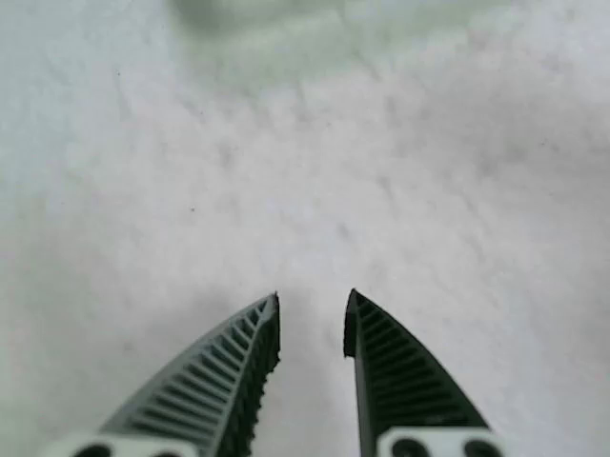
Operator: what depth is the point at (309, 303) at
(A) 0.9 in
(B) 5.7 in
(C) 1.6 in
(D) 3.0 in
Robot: B
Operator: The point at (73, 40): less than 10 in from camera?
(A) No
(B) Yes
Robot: B
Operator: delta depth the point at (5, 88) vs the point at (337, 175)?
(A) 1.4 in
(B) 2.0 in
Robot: A
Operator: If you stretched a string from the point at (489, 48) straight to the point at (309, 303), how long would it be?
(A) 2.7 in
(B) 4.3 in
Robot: B
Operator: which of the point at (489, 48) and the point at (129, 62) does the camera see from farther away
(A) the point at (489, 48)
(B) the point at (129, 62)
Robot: B
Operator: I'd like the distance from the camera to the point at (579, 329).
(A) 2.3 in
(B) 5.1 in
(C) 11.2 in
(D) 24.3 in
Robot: B
